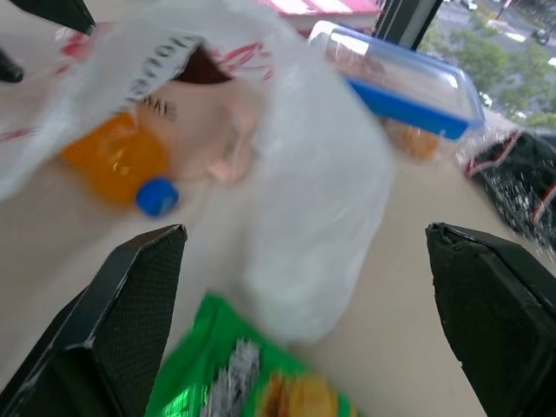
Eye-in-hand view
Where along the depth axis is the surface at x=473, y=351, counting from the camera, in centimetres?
7.3 centimetres.

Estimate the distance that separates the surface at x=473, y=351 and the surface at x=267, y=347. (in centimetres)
11.4 centimetres.

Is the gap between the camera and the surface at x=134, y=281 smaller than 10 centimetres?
Yes.

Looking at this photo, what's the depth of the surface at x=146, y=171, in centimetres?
24.2 centimetres.

